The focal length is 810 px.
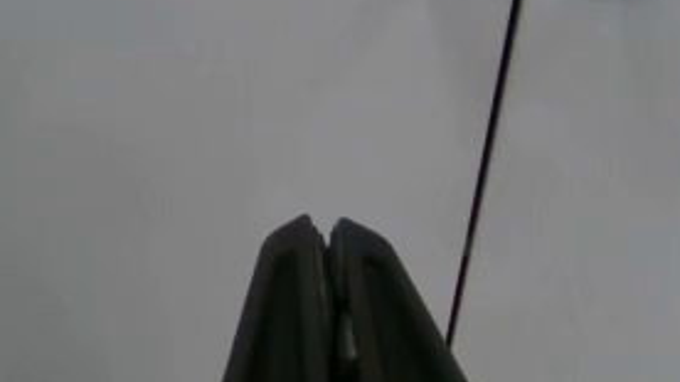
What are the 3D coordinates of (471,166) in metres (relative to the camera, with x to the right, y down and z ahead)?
(0.064, -0.011, 0.406)

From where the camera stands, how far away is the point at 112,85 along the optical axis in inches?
15.60

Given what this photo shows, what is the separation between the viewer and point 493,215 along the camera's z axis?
42.5 centimetres

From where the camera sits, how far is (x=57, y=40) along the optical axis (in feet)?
1.261

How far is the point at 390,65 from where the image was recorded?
0.376 m

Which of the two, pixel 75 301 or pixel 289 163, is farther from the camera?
pixel 75 301

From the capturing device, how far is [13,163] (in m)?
0.434

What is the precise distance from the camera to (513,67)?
37.2 cm

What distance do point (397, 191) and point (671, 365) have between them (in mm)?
206

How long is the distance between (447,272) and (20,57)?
0.252 meters

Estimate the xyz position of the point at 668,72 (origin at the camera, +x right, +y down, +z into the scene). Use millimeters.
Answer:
(142, -50, 367)

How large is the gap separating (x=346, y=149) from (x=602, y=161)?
122 mm

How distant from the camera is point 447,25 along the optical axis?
1.186 ft

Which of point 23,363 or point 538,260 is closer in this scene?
point 538,260

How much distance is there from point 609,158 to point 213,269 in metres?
0.224

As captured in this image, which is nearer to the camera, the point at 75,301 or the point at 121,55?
the point at 121,55

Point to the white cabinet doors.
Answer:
[102,117]

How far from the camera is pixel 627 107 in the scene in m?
0.379
